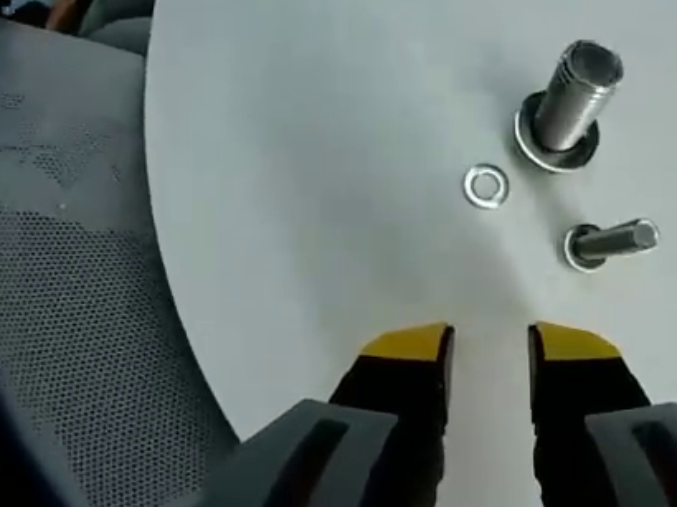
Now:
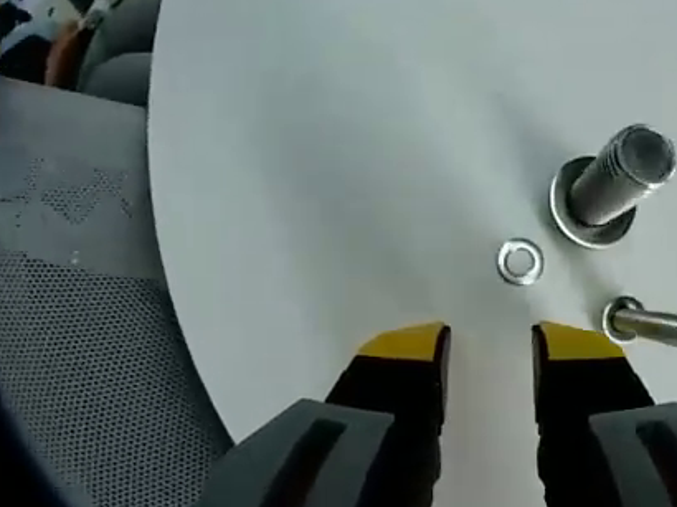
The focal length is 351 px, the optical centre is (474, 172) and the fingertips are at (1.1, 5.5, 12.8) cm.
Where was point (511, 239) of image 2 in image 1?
[477, 165]
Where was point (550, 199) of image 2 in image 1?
[515, 126]
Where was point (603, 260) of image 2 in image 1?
[568, 189]
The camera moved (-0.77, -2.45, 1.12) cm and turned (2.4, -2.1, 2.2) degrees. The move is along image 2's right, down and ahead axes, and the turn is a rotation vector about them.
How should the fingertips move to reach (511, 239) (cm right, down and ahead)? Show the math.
Same point in image 1: (477, 165)
Lens distortion: small
Without the rotation = (477, 165) rotated by (-2.4, 2.1, -2.2) degrees = (490, 179)
Shift in y = 179 - 239 = -60 px
Pixels from centre = 179 - 172 = 7 px
Depth = (focal length * move down - pixels from centre * move ahead) / shift = (351 * (-2.45) - 7 * 1.12) / (-60) = (-859.95 - 7.84) / (-60) = -867.79 / (-60) = 14.5 cm
Right of the camera = (x - centre x) * depth / focal length = (511 - 474) * 14.5 / 351 = 1.5 cm
Down from the camera = (y - centre y) * depth / focal length = (239 - 172) * 14.5 / 351 = 2.8 cm
Offset = (right, down, depth) - fingertips = (1.5, 2.8, 14.5) - (1.1, 5.5, 12.8) = (0.4, -2.7, 1.7) cm
Between the fingers? no
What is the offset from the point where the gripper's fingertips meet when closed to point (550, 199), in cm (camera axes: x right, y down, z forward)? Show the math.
Same point in image 1: (515, 126)
Lens distortion: small
Without the rotation = (515, 126) rotated by (-2.4, 2.1, -2.2) degrees = (526, 139)
Shift in y = 139 - 199 = -60 px
Pixels from centre = 139 - 172 = -33 px
Depth = (focal length * move down - pixels from centre * move ahead) / shift = (351 * (-2.45) - (-33) * 1.12) / (-60) = (-859.95 - (-36.96)) / (-60) = -822.99 / (-60) = 13.7 cm
Right of the camera = (x - centre x) * depth / focal length = (550 - 474) * 13.7 / 351 = 3.0 cm
Down from the camera = (y - centre y) * depth / focal length = (199 - 172) * 13.7 / 351 = 1.1 cm
Offset = (right, down, depth) - fingertips = (3.0, 1.1, 13.7) - (1.1, 5.5, 12.8) = (1.9, -4.4, 0.9) cm
Between the fingers? no
